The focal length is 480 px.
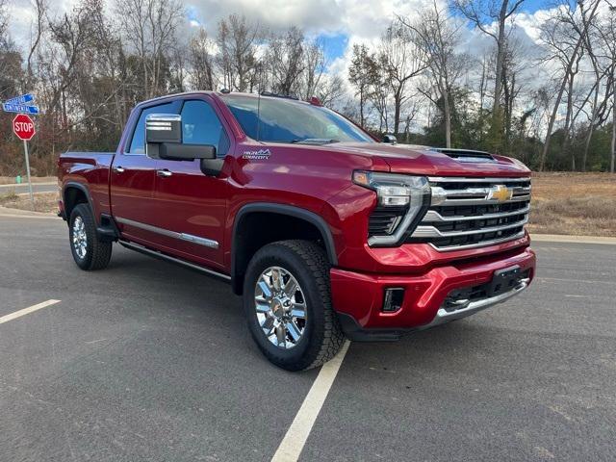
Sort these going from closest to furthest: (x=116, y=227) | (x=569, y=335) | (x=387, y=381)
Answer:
(x=387, y=381) → (x=569, y=335) → (x=116, y=227)

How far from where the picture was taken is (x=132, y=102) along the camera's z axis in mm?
42281

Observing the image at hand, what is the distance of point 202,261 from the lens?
4.07 meters

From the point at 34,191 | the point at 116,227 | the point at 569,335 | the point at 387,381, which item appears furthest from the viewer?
the point at 34,191

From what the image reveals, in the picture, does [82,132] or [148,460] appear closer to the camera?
[148,460]

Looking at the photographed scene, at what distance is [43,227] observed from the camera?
10453 mm

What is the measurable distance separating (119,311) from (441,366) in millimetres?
2952

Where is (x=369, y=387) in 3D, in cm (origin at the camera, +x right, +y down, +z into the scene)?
(39, 101, 311)

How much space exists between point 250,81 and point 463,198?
48.0 meters

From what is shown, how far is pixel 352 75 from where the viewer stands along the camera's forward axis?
55.1m

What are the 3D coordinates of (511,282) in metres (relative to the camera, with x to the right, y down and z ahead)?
(1.39, 0.35, 3.28)

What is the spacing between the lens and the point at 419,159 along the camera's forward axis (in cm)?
284

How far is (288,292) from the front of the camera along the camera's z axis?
128 inches

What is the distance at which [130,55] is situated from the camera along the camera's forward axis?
137ft

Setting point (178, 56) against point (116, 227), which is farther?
point (178, 56)

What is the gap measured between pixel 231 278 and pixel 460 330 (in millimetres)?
1998

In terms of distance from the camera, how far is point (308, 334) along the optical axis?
10.0ft

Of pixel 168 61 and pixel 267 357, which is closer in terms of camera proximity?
pixel 267 357

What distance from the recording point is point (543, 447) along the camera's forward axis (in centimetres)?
248

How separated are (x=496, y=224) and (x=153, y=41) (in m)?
43.4

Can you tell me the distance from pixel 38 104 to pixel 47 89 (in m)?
2.15

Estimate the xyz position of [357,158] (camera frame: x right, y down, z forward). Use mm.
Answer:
(290, -425, 2814)

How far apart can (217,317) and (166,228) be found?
3.06 feet
